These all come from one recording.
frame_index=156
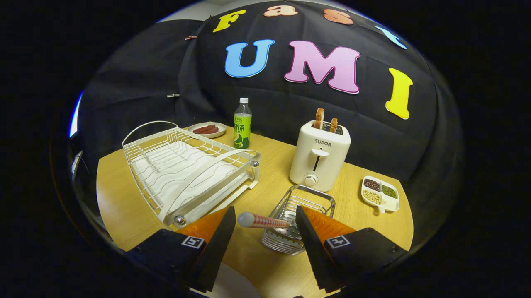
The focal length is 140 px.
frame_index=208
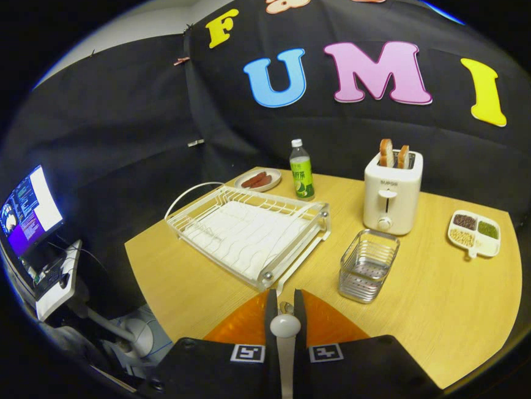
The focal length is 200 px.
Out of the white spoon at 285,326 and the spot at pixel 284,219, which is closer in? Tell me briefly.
It looks like the white spoon at 285,326 is nearer.

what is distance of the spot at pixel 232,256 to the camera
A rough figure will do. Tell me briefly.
Its depth is about 432 millimeters.

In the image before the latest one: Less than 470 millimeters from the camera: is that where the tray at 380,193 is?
yes

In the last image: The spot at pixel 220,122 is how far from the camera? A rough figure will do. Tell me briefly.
Approximately 1030 millimeters.

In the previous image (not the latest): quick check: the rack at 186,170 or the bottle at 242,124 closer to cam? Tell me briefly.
The rack is closest.

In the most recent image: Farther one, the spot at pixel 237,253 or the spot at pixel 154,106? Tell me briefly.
The spot at pixel 154,106.

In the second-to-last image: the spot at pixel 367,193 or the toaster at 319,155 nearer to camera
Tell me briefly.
That would be the toaster at 319,155.

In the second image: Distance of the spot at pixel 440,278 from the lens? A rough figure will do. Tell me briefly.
Maybe 232 millimeters.

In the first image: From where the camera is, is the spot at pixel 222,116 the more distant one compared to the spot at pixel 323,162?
yes

